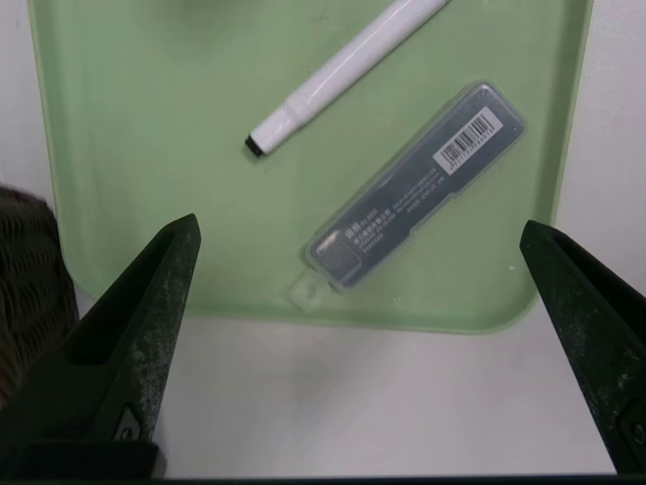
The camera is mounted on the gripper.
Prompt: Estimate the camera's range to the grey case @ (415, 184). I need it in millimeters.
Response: Roughly 218 millimeters from the viewpoint.

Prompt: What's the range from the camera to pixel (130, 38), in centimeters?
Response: Its depth is about 23.2 centimeters.

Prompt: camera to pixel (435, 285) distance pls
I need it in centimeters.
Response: Somewhere near 24.5 centimeters.

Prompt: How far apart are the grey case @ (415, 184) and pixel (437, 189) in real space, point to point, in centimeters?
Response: Close to 1.1 centimeters.

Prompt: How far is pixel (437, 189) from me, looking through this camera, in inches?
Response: 8.5 inches, roughly.

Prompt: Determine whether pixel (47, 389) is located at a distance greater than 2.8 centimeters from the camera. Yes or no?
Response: Yes

